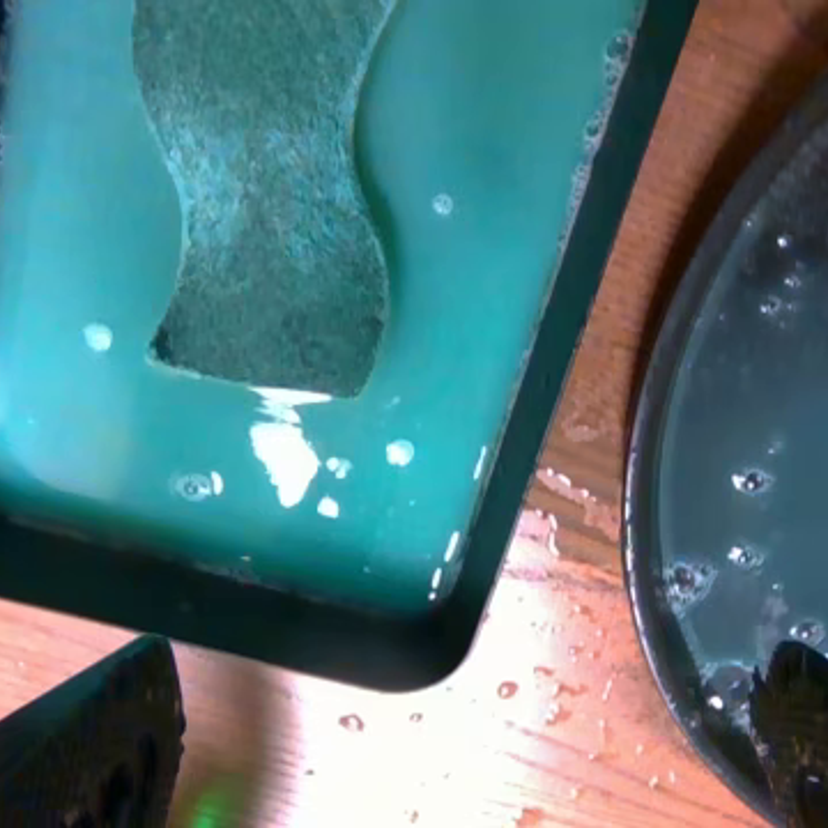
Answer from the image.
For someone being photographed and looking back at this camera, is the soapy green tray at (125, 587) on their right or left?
right
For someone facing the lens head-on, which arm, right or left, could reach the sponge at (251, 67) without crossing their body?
right
